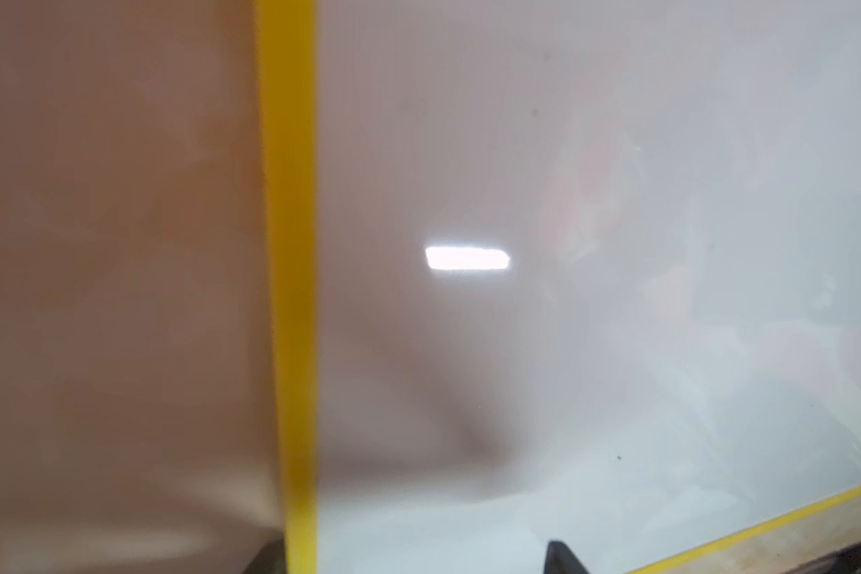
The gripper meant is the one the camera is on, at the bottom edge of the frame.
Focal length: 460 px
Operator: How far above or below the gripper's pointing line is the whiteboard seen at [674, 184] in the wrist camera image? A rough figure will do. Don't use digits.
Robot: seven centimetres up
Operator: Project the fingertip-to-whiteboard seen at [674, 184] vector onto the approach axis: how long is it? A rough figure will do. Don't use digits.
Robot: one centimetre
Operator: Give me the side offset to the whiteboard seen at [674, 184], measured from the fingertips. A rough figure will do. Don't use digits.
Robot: four centimetres right
